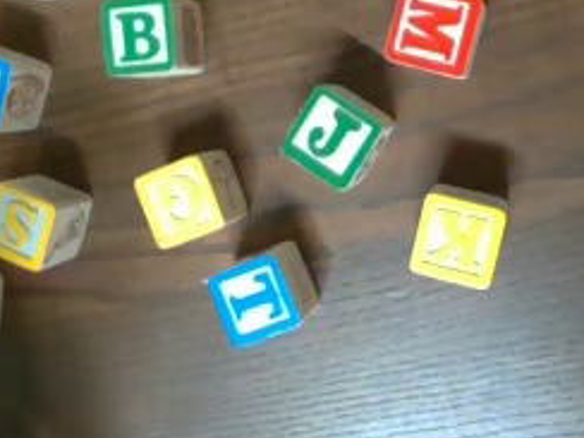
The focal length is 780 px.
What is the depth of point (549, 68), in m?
0.298
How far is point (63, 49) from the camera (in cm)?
34.1
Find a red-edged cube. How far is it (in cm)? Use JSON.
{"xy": [439, 10], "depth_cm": 27.5}
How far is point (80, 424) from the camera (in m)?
0.358
